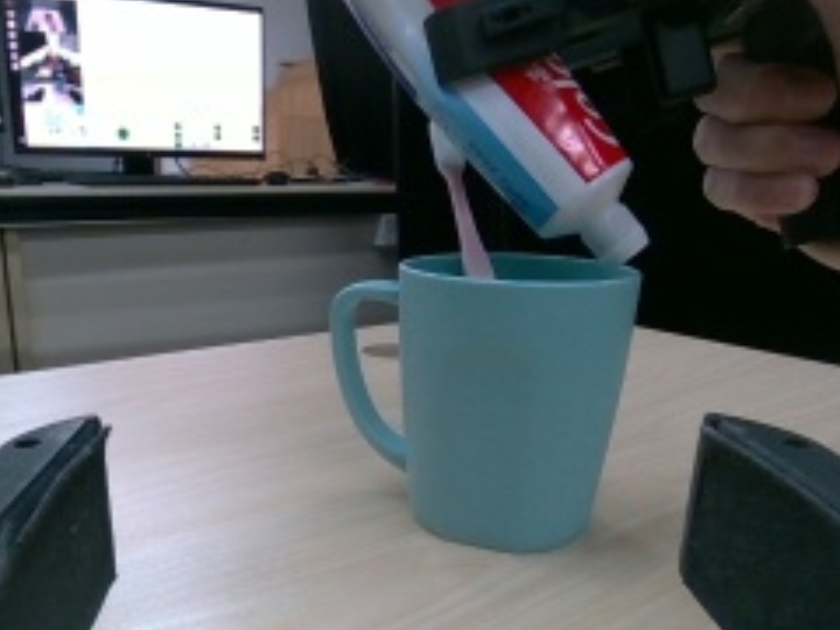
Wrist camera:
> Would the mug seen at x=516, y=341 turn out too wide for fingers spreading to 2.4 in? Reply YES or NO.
YES
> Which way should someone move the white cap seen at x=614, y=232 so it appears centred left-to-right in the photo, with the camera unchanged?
left
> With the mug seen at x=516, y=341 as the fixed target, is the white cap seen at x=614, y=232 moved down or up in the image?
down
